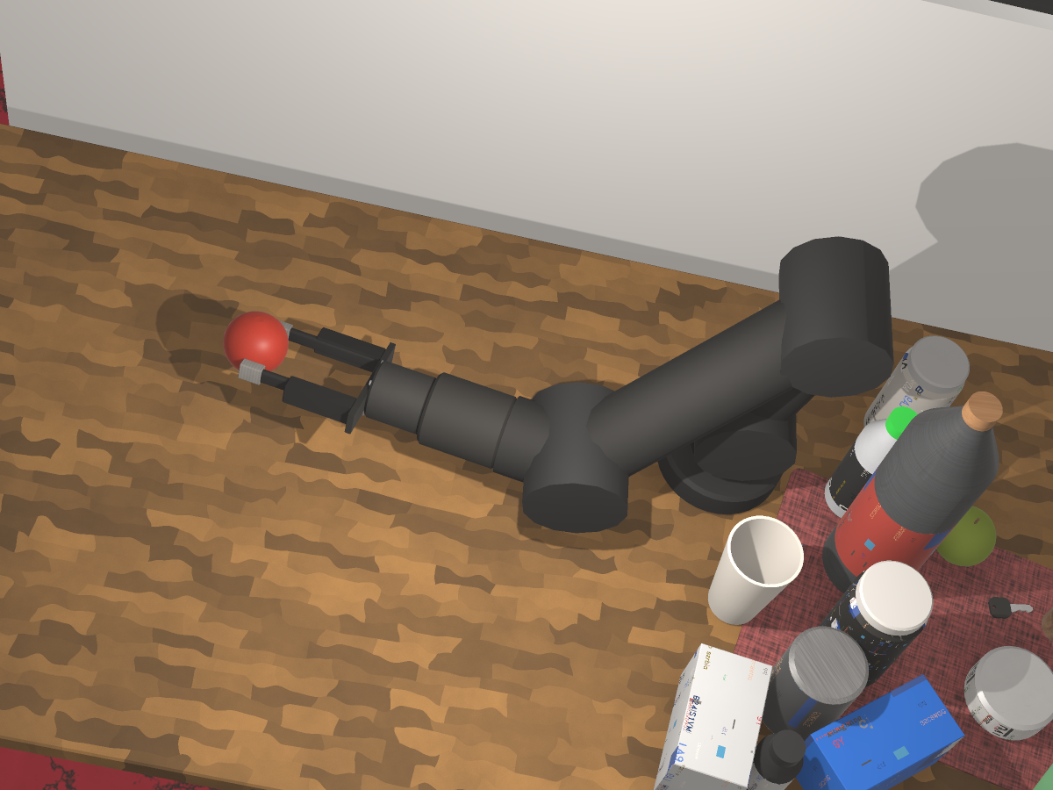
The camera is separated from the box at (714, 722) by 1.57 metres.
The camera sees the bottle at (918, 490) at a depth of 1.57 metres.
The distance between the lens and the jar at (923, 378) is 1.73 metres.
